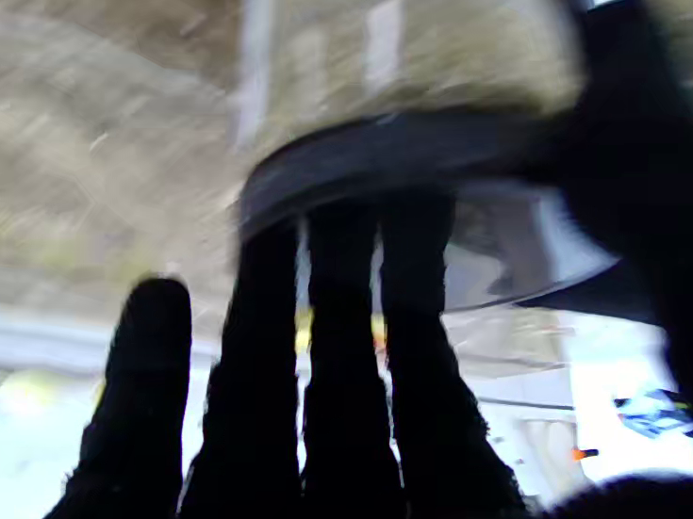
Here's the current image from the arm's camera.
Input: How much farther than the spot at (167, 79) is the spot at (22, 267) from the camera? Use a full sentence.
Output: In this image, the spot at (22, 267) is behind the spot at (167, 79) by roughly 17.7 cm.
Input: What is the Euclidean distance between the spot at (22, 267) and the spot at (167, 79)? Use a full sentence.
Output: The 3D distance between the spot at (22, 267) and the spot at (167, 79) comes to 25.0 cm.
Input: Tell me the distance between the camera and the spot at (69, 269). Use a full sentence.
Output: The distance from the camera to the spot at (69, 269) comes out to 37.2 cm.
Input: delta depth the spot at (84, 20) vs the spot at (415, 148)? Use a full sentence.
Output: The spot at (84, 20) is more remote from the camera than the spot at (415, 148) by 8.2 cm.
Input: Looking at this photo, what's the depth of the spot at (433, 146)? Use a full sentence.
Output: The picture puts the spot at (433, 146) at a depth of 8.0 cm.
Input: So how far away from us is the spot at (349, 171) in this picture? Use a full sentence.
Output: The spot at (349, 171) sits 8.2 cm from the camera.
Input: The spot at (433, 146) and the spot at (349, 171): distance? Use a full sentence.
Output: Going straight from the spot at (433, 146) to the spot at (349, 171) covers 1.4 cm.
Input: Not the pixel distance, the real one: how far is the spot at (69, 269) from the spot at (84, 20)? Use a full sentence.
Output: Measured in 3D, the distance from the spot at (69, 269) to the spot at (84, 20) is 25.2 cm.
